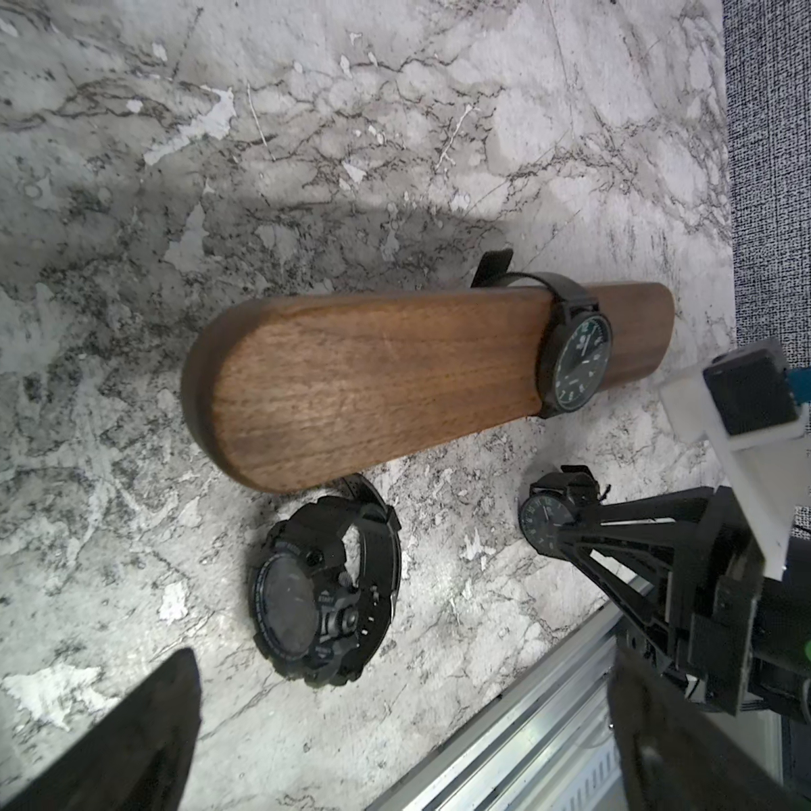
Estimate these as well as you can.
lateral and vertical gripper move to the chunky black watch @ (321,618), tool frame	2.6 centimetres to the left; 4.6 centimetres down
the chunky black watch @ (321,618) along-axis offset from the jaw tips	5.2 centimetres
